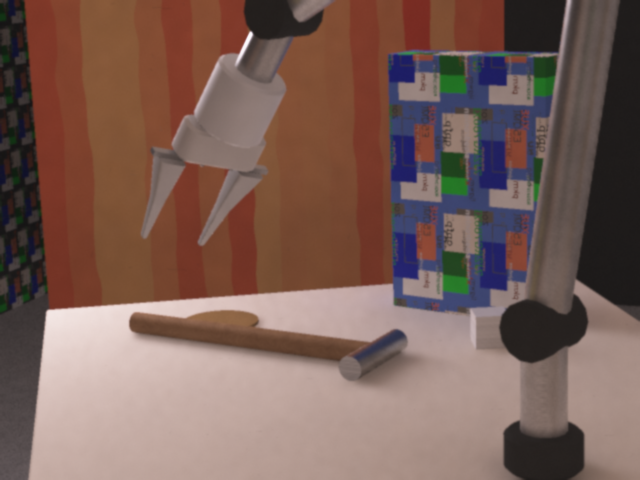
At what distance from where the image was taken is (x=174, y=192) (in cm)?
201.1

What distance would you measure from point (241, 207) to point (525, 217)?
60.4cm

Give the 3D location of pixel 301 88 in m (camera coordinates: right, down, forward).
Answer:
(-0.028, -0.228, 2.011)

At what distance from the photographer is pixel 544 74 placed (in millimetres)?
1498

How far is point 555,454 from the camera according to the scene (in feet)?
3.633

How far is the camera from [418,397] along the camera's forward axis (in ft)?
4.380

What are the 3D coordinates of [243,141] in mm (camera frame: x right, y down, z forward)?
(-75, -96, 1305)

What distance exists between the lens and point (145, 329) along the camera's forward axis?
1572 millimetres

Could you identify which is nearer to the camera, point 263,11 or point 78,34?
point 263,11

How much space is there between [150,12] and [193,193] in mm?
276

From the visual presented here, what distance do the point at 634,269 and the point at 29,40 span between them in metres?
3.325

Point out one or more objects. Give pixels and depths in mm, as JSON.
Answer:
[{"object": "hammer", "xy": [278, 341], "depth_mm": 1481}]

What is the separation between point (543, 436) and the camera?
1.119 meters

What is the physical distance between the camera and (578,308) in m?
1.115

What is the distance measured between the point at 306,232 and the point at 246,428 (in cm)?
81.7

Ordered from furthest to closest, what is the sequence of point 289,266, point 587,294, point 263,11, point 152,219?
point 289,266
point 587,294
point 152,219
point 263,11

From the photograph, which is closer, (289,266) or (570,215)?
(570,215)

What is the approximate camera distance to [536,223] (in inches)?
42.76
